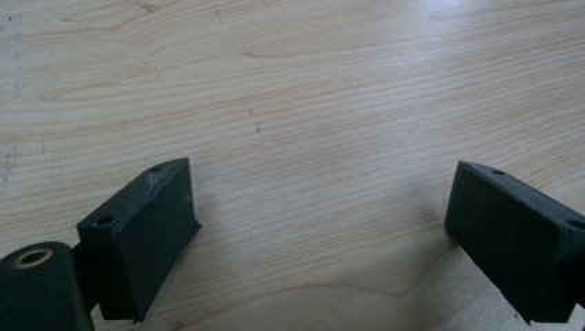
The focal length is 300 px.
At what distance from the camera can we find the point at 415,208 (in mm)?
101

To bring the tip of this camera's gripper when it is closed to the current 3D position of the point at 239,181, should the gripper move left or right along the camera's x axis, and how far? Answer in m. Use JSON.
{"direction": "left", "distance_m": 0.028}

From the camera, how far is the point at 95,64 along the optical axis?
0.130 m

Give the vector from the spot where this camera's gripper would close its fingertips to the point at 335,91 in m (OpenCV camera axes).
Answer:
(0.008, -0.038, 0.010)

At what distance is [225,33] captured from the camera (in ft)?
0.454

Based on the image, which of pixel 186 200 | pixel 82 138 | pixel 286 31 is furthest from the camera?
pixel 286 31

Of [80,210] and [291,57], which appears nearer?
[80,210]

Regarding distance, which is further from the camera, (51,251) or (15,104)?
(15,104)

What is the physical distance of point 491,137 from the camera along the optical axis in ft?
0.375

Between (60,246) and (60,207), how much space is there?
54mm

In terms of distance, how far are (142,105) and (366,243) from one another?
100mm

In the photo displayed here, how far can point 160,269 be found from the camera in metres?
0.072

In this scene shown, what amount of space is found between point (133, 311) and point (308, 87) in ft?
0.318

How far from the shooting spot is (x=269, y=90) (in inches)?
4.88

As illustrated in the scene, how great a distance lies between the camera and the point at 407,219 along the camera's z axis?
0.328ft

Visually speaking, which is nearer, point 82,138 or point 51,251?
point 51,251

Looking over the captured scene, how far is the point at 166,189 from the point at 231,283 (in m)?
0.037

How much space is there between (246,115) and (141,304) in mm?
75

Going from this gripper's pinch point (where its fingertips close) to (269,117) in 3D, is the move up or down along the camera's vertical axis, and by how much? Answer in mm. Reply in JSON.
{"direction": "up", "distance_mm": 26}

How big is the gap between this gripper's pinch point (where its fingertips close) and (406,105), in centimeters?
4.9

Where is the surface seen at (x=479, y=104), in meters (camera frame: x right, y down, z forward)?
(0.076, -0.025, 0.121)

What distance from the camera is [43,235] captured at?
3.83 inches

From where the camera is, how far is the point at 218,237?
97 mm

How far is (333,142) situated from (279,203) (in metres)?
0.031

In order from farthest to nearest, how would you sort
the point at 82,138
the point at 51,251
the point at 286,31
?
the point at 286,31, the point at 82,138, the point at 51,251

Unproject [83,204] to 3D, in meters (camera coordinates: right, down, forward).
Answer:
(-0.072, 0.013, 0.102)

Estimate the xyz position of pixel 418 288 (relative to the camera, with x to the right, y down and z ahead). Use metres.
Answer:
(0.038, 0.037, 0.090)
